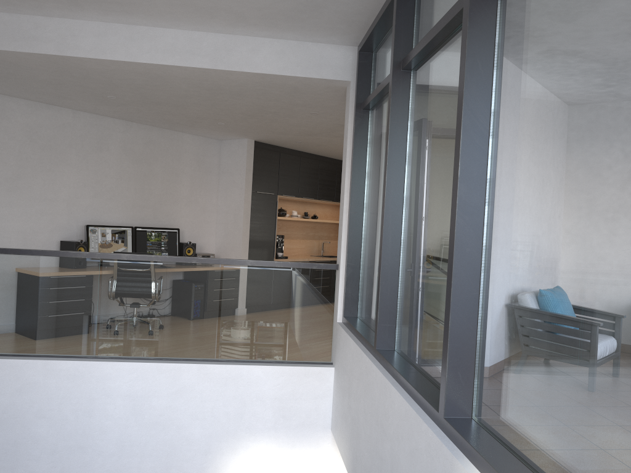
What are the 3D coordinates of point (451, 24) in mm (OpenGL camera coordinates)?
(667, 1039, -2682)

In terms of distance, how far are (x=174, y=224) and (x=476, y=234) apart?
6399 millimetres

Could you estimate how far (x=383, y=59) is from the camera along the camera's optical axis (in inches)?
169

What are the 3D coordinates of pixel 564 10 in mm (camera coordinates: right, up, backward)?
(802, 731, -1763)

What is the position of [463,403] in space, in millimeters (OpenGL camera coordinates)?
(619, -696, -2282)

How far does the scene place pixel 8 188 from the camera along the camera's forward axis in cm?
622

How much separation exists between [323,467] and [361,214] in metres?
2.24

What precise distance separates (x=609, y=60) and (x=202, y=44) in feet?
12.2

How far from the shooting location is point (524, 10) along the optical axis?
6.65ft

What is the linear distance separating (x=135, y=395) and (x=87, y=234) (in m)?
2.93

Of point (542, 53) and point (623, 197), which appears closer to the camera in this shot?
point (623, 197)

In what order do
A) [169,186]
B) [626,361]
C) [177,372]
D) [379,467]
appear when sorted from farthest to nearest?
[169,186]
[177,372]
[379,467]
[626,361]

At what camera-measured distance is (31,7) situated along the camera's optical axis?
4252mm

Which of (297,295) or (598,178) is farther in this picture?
(297,295)

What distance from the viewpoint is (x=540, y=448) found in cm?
176

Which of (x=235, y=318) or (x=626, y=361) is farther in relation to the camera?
(x=235, y=318)

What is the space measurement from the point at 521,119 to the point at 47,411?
4313mm

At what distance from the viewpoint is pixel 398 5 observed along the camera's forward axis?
3462 millimetres

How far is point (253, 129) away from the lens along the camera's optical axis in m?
7.48

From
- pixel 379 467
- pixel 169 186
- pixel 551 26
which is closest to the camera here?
pixel 551 26

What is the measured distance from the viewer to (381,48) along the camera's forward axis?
4370 mm

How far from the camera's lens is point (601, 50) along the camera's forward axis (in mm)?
1561

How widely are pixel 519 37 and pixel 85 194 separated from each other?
6.13m
